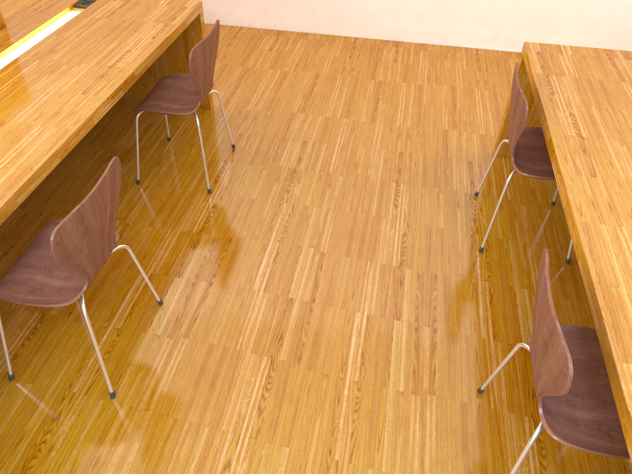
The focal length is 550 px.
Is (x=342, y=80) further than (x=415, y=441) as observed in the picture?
Yes

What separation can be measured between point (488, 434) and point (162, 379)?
3.54 feet

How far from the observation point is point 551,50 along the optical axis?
2.50 meters

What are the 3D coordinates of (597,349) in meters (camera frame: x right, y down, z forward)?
(0.78, 0.31, 1.51)

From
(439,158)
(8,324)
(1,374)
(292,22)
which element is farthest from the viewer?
(292,22)

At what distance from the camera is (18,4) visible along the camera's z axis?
3407 millimetres

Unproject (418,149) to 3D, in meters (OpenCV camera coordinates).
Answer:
(0.55, -0.47, 2.96)

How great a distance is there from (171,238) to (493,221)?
1.37 meters

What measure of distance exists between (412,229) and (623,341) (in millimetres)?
1266

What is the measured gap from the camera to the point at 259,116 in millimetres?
3186

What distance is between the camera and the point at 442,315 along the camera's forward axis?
2.09m

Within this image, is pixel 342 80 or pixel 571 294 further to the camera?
pixel 342 80

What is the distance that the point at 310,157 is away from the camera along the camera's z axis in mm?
2879

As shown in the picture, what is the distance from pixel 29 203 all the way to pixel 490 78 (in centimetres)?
286

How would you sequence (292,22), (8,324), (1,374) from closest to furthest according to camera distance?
(1,374) < (8,324) < (292,22)

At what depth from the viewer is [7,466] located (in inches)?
63.5

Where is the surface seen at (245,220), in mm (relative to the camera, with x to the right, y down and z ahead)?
(-320, -74, 2478)

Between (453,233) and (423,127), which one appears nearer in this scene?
(453,233)

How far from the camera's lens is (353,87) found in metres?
3.48

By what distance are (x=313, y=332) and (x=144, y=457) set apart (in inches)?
27.5

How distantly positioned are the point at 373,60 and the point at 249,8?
107 cm

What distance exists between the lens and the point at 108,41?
2444mm

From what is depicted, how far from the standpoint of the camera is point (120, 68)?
7.37 feet
